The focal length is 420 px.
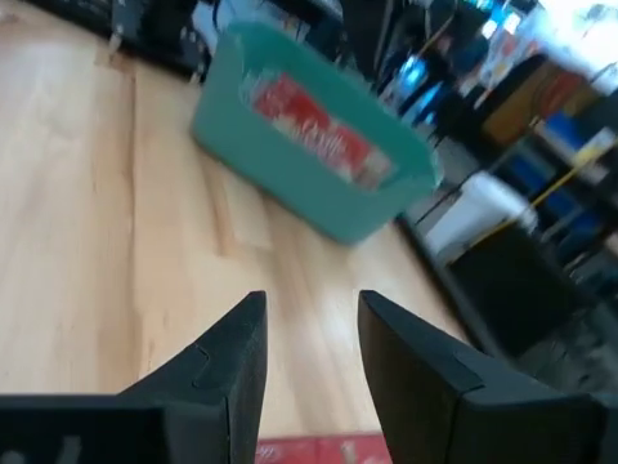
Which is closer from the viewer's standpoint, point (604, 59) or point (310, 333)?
point (310, 333)

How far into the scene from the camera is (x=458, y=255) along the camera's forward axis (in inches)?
100.17

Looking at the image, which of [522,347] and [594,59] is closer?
[522,347]

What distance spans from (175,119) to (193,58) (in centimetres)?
13.7

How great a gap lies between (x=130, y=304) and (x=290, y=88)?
0.281 meters

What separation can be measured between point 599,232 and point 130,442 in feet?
9.873

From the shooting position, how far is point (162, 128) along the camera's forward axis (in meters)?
0.434

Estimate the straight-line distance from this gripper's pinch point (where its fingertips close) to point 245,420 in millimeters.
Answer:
42

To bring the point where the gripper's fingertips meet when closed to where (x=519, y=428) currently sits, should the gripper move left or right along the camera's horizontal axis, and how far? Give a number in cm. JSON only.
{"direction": "right", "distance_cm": 2.1}

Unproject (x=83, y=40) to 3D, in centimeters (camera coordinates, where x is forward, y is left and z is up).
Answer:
(46.4, 26.3, 22.3)

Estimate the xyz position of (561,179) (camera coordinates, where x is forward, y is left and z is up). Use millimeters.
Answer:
(2663, -1550, 321)

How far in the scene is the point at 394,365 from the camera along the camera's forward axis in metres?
0.082

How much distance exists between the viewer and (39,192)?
0.280 metres

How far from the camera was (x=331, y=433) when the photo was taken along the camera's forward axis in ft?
0.937

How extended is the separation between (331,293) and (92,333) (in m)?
0.227

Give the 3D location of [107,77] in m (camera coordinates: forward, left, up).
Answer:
(0.438, 0.221, 0.168)

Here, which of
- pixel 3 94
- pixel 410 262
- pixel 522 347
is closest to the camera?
pixel 3 94

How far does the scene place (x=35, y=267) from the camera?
23.9cm

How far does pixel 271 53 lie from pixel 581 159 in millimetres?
2653

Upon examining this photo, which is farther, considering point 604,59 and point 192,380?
point 604,59

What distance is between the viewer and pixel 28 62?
37.6 cm

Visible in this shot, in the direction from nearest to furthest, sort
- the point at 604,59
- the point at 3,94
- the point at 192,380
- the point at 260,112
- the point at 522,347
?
1. the point at 192,380
2. the point at 3,94
3. the point at 260,112
4. the point at 522,347
5. the point at 604,59

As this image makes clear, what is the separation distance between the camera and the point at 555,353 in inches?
100.06

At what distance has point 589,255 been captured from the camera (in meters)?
2.416

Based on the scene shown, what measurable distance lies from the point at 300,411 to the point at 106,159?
25.9 cm

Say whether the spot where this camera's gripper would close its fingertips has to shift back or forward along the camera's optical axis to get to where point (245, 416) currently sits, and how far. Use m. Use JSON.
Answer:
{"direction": "back", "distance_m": 0.038}

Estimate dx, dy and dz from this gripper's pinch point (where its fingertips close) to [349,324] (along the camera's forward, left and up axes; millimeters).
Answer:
(277, -34, -66)
